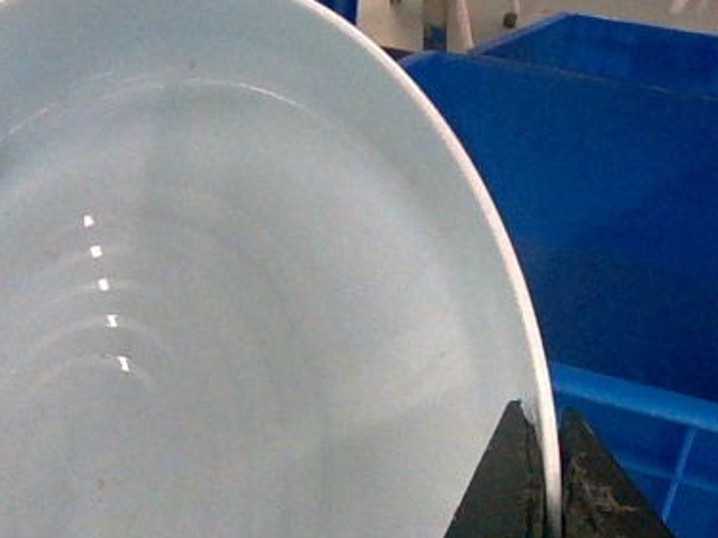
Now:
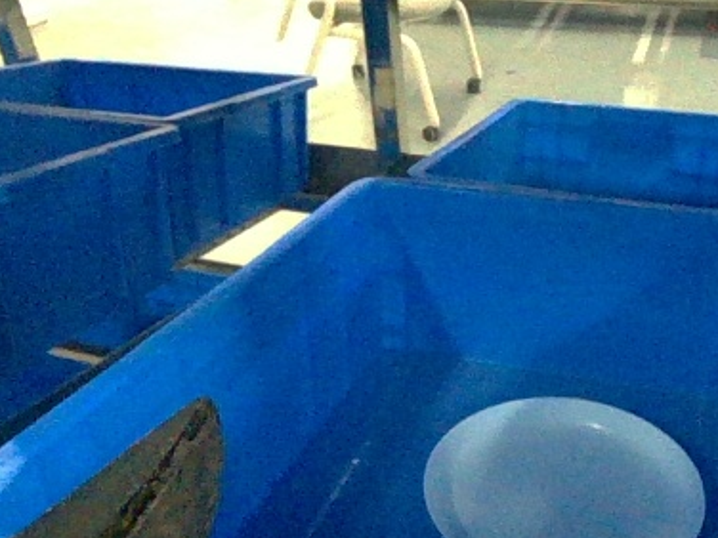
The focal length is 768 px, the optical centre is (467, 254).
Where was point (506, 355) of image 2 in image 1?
[543, 234]
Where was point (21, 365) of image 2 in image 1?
hidden
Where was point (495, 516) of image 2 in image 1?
hidden
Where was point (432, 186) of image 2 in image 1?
[489, 62]
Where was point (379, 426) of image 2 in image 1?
hidden
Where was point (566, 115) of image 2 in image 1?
[612, 31]
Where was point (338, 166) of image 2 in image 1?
hidden
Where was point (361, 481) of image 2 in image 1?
hidden
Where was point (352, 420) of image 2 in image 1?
hidden
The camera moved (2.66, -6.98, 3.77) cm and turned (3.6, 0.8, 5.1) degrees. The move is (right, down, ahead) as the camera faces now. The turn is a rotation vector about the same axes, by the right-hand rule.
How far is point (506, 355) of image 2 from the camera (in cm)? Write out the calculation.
Match in image 1: (543, 234)
Lens distortion: small
With the camera's turn undone = (543, 234) rotated by (-3.6, -0.8, -5.1) degrees = (532, 276)
Parallax in y = 276 − 355 = -79 px
Pixels from centre = 276 − 254 = 22 px
Depth = (focal length × move down − pixels from centre × move ahead) / parallax = (768 × (-6.98) − 22 × 3.77) / (-79) = (-5360.64 − 82.94) / (-79) = -5443.58 / (-79) = 68.9 cm
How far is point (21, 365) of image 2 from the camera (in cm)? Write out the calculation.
Match in image 1: hidden, so can't triangulate
Depth ≈ 67.4 cm
